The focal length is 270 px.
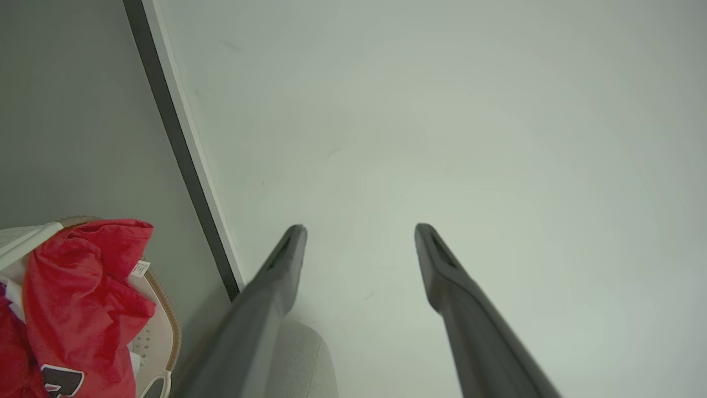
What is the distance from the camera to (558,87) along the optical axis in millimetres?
471

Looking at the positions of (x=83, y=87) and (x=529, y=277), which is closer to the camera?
(x=83, y=87)

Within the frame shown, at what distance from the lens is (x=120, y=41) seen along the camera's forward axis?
47.4cm

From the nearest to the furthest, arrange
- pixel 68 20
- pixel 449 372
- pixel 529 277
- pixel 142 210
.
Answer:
1. pixel 68 20
2. pixel 142 210
3. pixel 529 277
4. pixel 449 372

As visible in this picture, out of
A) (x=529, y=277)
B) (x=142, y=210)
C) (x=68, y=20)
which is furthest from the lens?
(x=529, y=277)

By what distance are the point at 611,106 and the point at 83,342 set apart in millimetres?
884

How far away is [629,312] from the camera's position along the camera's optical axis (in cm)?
70.1

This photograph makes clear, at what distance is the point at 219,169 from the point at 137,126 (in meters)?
0.17

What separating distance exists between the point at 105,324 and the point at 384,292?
0.60 m

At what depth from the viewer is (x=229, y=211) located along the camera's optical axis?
2.245 ft

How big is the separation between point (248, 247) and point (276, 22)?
20.99 inches

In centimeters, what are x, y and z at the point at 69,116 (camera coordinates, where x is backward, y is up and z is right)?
(-39.7, 14.9, -44.5)

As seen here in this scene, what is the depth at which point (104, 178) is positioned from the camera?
0.46 m

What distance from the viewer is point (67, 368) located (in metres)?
0.27

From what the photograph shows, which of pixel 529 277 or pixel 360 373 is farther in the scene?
pixel 360 373

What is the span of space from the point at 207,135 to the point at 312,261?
0.40 metres

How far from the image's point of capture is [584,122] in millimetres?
494

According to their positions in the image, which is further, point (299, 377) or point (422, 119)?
point (299, 377)

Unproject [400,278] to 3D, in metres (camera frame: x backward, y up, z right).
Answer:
(-0.730, -0.181, 0.128)

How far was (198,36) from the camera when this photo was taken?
0.49m

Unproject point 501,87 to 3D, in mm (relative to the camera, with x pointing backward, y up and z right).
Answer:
(-484, 227, 271)

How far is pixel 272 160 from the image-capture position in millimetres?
603

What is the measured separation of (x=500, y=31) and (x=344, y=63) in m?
0.27
